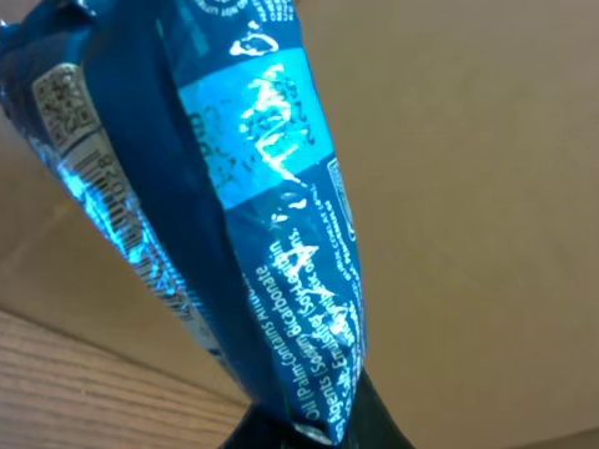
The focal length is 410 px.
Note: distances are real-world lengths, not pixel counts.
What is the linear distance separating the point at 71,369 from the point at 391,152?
0.277 metres

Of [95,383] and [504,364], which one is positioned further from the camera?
[504,364]

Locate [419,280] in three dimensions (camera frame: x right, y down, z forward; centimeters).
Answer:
(8.8, 4.1, 29.2)

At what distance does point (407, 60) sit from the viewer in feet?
0.581

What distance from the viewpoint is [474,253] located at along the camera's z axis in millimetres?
272

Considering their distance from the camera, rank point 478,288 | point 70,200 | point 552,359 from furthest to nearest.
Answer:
point 552,359 → point 478,288 → point 70,200

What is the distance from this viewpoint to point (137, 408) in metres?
0.329

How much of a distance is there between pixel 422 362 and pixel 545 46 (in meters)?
0.301

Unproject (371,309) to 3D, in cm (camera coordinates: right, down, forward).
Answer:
(5.7, 6.8, 32.0)

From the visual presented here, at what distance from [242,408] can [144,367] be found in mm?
116

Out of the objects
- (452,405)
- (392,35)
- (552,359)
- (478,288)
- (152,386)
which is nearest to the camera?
(392,35)

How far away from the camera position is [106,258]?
271 millimetres

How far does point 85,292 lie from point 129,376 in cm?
8.7

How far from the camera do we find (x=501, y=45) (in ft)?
0.563

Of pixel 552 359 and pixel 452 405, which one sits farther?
pixel 452 405

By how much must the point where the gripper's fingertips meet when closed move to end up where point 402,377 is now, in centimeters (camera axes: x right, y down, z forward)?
(10.2, 12.3, 31.6)

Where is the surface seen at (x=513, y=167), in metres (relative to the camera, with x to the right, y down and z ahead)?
(0.119, -0.032, 0.219)

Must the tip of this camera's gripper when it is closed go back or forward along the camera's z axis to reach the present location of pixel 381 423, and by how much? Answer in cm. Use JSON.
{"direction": "back", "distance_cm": 3.5}

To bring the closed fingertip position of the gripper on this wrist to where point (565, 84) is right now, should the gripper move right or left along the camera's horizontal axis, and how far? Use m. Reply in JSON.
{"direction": "right", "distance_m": 0.122}

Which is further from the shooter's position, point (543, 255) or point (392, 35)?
point (543, 255)

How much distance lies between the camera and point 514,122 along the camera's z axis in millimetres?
199

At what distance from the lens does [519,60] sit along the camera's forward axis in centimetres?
17.6

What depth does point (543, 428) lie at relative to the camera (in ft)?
1.747

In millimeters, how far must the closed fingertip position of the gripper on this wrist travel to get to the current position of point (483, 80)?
158

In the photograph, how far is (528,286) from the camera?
0.984ft

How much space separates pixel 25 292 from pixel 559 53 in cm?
35.3

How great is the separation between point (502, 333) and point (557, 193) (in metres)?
0.166
